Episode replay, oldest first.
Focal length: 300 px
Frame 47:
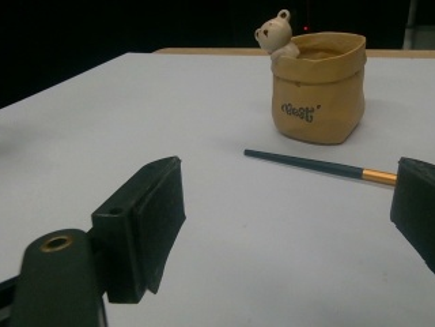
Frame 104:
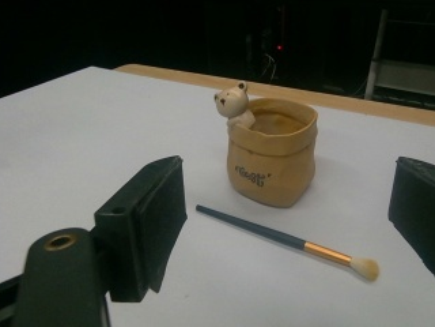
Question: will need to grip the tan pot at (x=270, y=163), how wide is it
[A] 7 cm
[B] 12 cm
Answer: A

